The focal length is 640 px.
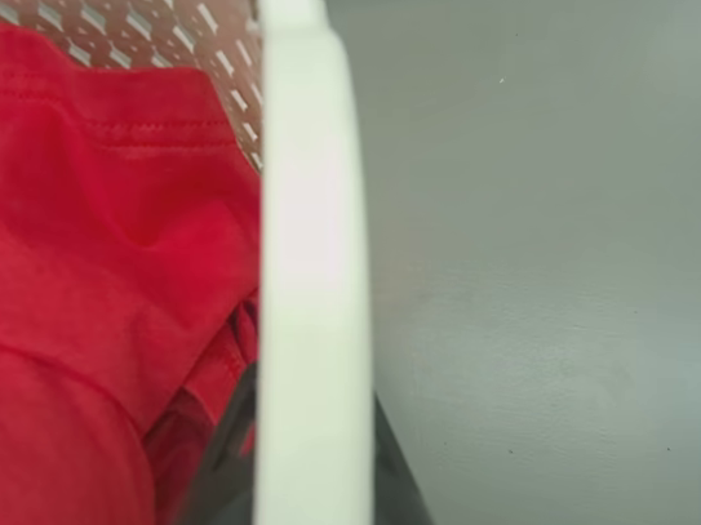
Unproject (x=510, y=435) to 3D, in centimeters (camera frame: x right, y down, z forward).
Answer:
(8.6, 9.3, 33.6)

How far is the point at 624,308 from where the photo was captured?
0.355m

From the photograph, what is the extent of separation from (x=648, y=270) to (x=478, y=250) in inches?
3.67

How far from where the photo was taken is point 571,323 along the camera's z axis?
1.170ft

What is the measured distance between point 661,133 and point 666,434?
0.173 metres

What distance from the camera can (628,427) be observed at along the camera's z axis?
1.088 ft

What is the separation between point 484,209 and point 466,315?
2.58 inches

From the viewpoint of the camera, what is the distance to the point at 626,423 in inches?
13.10

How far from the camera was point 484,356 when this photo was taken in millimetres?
355

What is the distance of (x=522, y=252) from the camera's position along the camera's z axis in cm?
37.5

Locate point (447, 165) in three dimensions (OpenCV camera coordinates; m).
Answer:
(0.057, -0.056, 0.398)

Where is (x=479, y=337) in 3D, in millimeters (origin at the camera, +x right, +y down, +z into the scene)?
(72, 43, 360)

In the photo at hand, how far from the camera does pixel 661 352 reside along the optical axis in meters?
0.344

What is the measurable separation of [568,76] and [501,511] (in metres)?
0.258

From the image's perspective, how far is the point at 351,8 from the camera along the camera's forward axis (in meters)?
0.430

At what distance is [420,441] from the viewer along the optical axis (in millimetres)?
338
